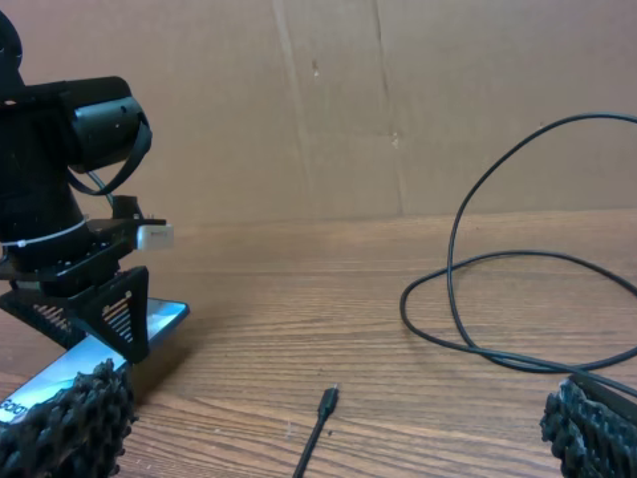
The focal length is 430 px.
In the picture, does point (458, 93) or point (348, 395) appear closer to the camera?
point (348, 395)

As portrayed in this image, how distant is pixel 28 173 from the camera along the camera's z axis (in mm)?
318

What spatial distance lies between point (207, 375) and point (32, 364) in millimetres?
230

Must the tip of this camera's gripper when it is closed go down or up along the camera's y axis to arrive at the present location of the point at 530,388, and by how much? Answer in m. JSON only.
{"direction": "down", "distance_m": 0.077}

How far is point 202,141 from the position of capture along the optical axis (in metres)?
0.732

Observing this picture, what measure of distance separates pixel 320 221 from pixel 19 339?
0.429 meters

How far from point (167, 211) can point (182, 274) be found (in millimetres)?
238

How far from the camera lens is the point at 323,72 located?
60.3 centimetres

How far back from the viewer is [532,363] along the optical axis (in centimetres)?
32.7

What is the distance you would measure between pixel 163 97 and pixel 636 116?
0.678 m

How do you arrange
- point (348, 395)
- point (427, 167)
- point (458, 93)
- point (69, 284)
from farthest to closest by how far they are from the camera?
point (427, 167) > point (458, 93) > point (348, 395) > point (69, 284)

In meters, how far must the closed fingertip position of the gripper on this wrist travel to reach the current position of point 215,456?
0.275

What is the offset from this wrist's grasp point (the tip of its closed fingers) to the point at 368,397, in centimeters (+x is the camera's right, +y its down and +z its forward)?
(3.3, 9.1, 24.4)

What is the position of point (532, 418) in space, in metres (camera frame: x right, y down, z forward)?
(0.148, 0.124, 0.286)

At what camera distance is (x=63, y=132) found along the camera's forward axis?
0.331 m

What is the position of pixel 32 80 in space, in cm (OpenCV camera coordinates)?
(-52.2, -29.1, 82.2)

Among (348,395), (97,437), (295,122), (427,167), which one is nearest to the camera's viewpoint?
(97,437)

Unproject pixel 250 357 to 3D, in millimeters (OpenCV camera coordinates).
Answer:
(-65, 114, 420)

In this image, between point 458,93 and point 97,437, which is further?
point 458,93

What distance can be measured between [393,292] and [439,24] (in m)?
0.335

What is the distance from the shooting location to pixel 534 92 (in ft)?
1.666

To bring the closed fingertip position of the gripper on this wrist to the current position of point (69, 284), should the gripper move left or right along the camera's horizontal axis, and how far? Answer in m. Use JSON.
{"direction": "left", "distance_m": 0.184}

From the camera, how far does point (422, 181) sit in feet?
2.007

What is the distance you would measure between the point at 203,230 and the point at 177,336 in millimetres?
323

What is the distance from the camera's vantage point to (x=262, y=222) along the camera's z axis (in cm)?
75.1

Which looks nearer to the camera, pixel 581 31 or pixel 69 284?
pixel 69 284

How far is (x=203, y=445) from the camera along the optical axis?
1.103 feet
